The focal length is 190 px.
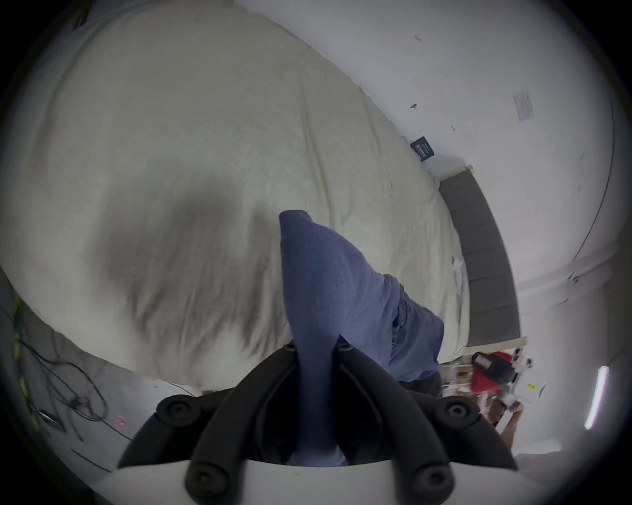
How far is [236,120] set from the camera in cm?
17.7

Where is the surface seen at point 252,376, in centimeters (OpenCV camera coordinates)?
(-2.6, 5.1, 6.3)

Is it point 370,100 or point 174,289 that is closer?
point 174,289

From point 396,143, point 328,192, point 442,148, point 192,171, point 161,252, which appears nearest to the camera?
point 161,252

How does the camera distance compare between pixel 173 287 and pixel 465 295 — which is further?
pixel 465 295

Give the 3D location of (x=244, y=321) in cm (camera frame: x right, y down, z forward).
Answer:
(-6.3, 6.0, 15.0)

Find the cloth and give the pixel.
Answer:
(328, 294)

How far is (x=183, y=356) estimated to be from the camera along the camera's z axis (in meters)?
0.111

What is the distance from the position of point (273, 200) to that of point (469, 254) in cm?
106.3

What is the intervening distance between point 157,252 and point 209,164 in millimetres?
96

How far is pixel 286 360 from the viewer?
7.6 centimetres

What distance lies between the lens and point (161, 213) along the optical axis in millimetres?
118

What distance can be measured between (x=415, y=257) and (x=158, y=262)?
0.468 meters

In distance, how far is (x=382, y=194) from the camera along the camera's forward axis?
0.374 m

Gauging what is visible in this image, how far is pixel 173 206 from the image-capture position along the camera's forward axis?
0.412ft

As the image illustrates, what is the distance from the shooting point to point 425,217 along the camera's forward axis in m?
0.566

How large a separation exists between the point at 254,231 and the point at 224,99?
190 millimetres

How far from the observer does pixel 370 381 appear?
0.194 feet
